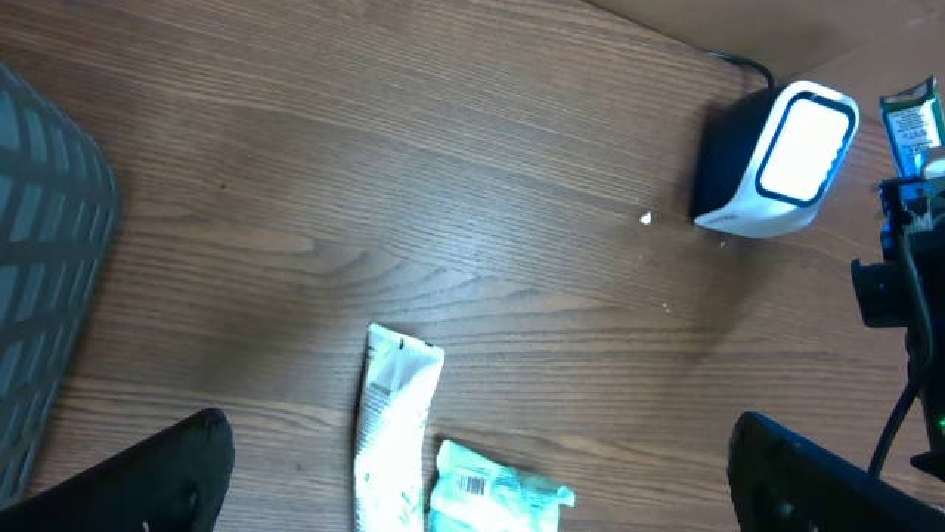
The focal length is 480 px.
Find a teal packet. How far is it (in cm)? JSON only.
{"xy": [490, 497], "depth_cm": 35.8}
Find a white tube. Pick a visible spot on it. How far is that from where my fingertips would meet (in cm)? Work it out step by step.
Where the fingertips would meet: pixel (470, 437), depth: about 9.5 cm
White tube: pixel (405, 361), depth: about 33.6 cm
Ahead = object depth - fingertip depth = 33.6 - 9.5 = 24.1 cm
Right of the fingertips: about -4.8 cm
Down from the fingertips: about 3.2 cm
Straight-line distance = sqrt(ahead^2 + right^2 + down^2) = sqrt(24.1^2 + (-4.8)^2 + 3.2^2) = 24.8 cm
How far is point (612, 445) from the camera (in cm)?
43.4
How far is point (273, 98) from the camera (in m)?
0.35
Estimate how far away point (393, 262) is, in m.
0.38
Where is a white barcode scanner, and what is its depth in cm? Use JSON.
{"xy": [778, 141], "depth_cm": 38.3}
